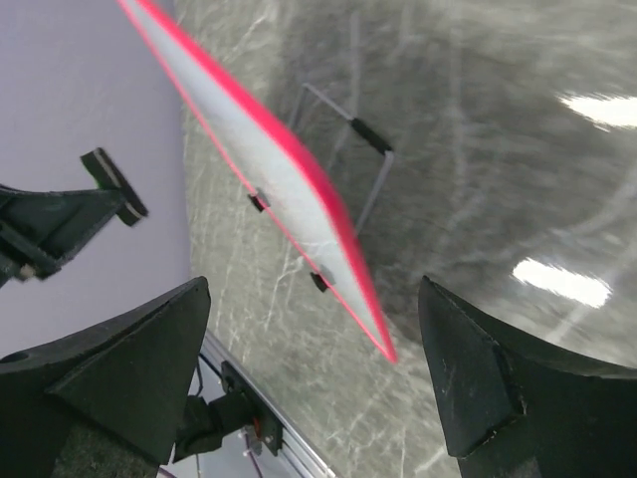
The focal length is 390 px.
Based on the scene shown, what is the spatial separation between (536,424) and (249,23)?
0.546 metres

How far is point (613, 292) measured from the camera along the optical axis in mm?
235

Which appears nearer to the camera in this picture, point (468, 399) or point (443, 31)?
point (468, 399)

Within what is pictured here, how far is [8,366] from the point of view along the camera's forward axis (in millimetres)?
66

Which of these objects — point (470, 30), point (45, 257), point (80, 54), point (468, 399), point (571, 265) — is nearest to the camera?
point (468, 399)

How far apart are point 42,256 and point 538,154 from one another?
0.383m

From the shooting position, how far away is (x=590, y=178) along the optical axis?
0.234 m

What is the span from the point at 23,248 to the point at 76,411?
12.28 inches

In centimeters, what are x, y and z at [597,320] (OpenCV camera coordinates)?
(17.1, 5.2, 24.4)

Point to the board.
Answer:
[261,169]

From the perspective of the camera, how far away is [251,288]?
618mm

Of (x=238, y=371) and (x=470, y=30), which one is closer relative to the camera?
(x=470, y=30)

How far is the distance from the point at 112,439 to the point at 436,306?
3.61 inches

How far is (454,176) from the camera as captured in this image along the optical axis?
0.306 meters

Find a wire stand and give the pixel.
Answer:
[372, 136]

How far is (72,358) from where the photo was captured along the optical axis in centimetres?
7.3

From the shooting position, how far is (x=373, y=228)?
38.5 centimetres

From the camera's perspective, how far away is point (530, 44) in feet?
0.813

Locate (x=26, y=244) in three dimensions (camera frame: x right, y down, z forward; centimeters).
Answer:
(-24.1, 0.6, 31.1)
